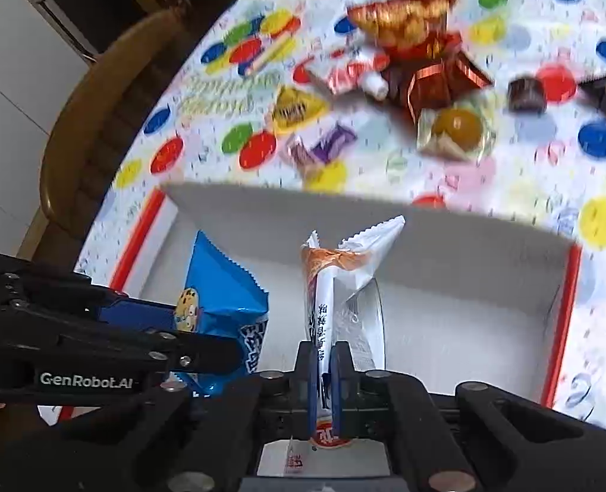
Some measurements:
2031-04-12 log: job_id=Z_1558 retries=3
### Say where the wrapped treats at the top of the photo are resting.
They are lying on a tablecloth with colourful dots.

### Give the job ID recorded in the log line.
Z_1558

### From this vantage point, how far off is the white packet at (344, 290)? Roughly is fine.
152 mm

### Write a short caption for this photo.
Robot grippers at work over a party table

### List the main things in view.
Black grippers, snack packets, wrapped sweets, white box with red edges, dotted tablecloth, wooden chair

